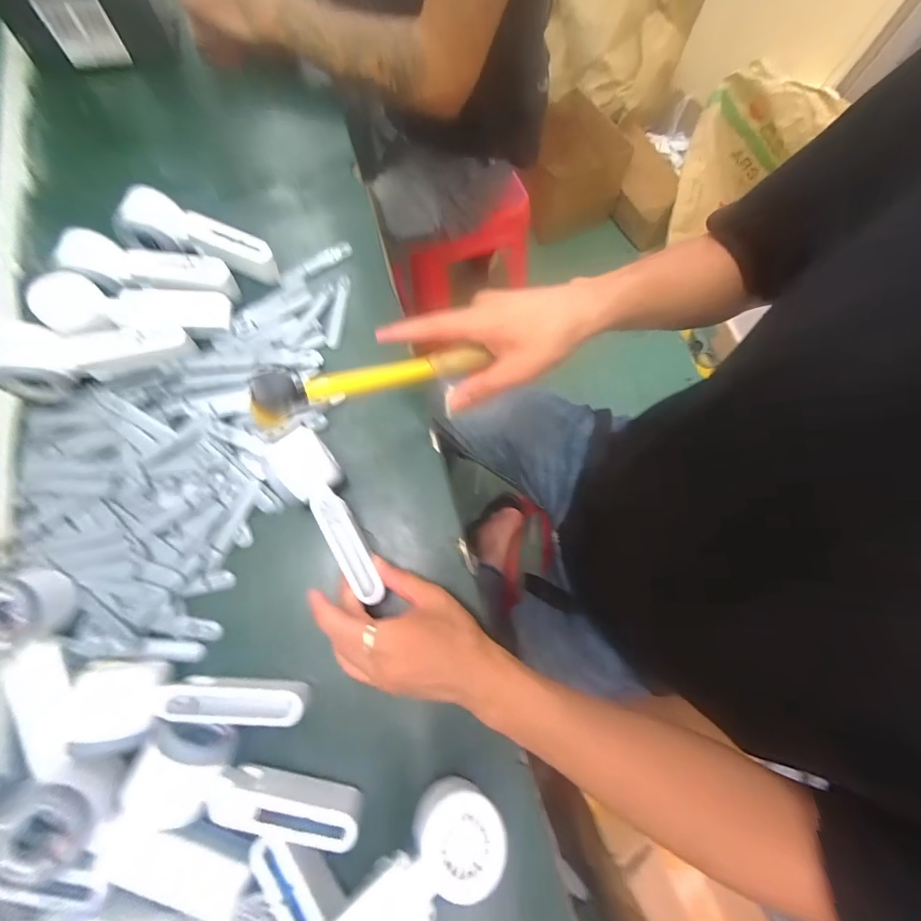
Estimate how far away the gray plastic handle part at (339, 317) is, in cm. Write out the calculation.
Opposite edges: (344, 275), (329, 349)
Physical size ≈ 8.7 cm
Apparent size = √((344 − 329)² + (349 − 275)²) = 76 px
Focal length ≈ 390 px
Distance from the camera = focal length × physical size ÷ apparent size = 390 × 8.7 ÷ 76 = 44.6 cm
